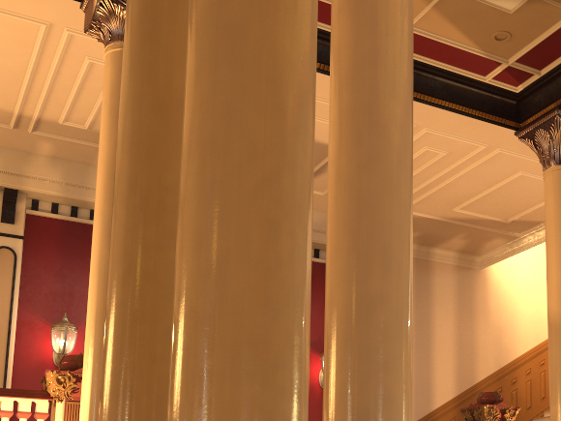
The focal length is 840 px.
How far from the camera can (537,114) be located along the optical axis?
8.55m

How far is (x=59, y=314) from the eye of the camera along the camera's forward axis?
35.5 ft

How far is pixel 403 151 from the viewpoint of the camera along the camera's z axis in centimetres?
345

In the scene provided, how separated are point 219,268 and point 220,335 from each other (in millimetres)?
166

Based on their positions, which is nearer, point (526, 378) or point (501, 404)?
point (501, 404)

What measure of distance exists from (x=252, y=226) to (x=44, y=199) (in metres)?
9.51

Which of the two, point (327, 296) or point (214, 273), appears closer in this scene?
point (214, 273)

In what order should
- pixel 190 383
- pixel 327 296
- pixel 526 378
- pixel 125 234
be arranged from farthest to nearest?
pixel 526 378
pixel 327 296
pixel 125 234
pixel 190 383

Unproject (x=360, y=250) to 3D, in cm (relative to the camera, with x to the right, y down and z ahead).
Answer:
(30, 15, 326)

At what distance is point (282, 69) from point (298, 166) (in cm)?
25

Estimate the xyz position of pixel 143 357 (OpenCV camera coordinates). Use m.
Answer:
(-0.44, 0.48, 2.78)

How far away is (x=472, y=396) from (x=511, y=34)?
7.09 meters

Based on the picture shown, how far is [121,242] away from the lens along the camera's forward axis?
296 centimetres

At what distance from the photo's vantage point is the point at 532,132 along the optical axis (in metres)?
8.57

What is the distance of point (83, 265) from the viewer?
11.2 metres

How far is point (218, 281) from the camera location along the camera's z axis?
6.84 ft

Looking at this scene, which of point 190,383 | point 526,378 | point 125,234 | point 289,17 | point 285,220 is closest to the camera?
point 190,383

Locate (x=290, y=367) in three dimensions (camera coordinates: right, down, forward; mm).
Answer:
(25, 380, 2055)

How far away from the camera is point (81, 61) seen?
892cm

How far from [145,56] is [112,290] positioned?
2.72ft

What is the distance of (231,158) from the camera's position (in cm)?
219

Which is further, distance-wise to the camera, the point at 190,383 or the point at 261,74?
the point at 261,74

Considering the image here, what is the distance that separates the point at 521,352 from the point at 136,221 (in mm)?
11991
